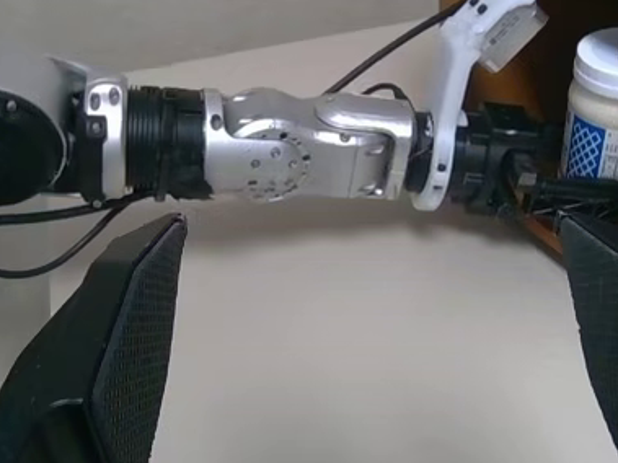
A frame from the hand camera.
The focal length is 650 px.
the point at (23, 439) depth value: 6.4 centimetres.
point-to-point distance the point at (72, 317)–the point at (23, 439): 1.7 centimetres.
3D distance between the point at (401, 150) and the point at (473, 351): 10.3 centimetres.
the point at (476, 31) depth from viewpoint: 31.0 centimetres.
foreground pick, the point at (72, 317) vs the point at (475, 145): The point at (72, 317).
the point at (581, 198) range from camera: 30.8 centimetres.
distance between the point at (476, 31) and the point at (581, 198): 9.6 centimetres.
